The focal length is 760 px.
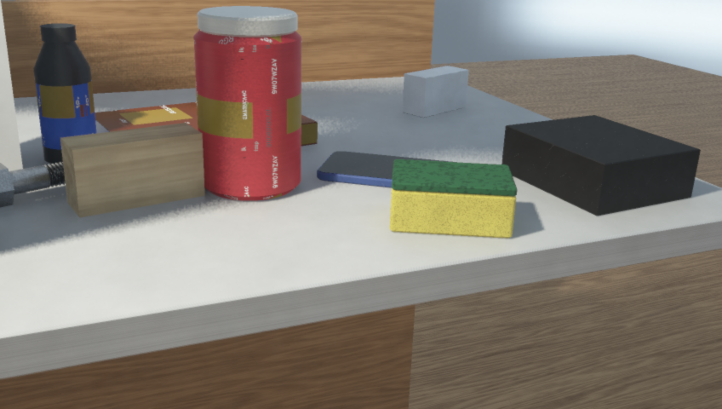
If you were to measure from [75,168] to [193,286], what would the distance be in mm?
163

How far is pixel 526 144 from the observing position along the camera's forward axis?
707 mm

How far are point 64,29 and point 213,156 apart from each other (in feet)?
0.64

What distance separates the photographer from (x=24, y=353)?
1.456ft

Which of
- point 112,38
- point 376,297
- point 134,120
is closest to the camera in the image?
point 376,297

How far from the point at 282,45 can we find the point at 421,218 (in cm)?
17.7

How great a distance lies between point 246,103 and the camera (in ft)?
2.01

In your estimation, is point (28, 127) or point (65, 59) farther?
point (28, 127)

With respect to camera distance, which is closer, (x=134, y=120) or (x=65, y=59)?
(x=65, y=59)

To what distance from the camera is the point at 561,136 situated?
697mm

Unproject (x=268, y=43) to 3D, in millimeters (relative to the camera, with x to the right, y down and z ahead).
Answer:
(-73, -127, 601)

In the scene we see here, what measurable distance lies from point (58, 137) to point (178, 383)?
65.3cm

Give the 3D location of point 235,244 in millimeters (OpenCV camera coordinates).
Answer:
(-92, 30, 562)

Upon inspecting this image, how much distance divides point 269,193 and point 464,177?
0.544ft

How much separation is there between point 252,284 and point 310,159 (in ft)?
0.90

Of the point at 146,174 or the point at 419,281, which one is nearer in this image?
the point at 419,281

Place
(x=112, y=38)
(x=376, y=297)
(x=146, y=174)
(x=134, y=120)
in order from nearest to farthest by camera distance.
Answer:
(x=376, y=297)
(x=146, y=174)
(x=134, y=120)
(x=112, y=38)

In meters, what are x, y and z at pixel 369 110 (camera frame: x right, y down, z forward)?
(0.011, -0.118, 0.959)

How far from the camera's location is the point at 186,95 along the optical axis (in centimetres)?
100.5

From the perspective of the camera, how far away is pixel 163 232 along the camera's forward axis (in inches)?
22.82

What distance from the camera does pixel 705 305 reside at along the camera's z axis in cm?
225.7

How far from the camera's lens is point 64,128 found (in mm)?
708

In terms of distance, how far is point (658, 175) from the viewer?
0.66m
